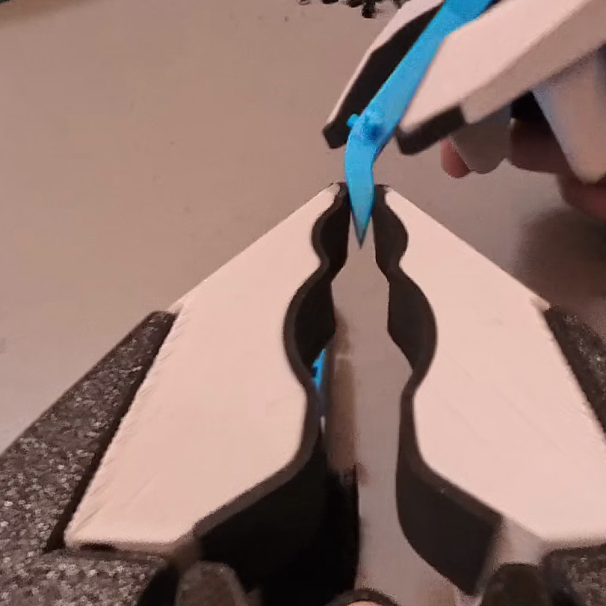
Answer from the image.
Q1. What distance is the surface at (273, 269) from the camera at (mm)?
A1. approx. 105 mm

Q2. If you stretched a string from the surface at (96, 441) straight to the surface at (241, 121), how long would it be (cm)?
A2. approx. 27.2 cm

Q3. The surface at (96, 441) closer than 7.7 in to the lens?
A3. yes

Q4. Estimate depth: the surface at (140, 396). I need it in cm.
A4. approx. 8.4 cm

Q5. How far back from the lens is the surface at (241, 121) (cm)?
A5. approx. 32.4 cm

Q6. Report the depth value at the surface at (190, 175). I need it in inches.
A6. approx. 11.8 in

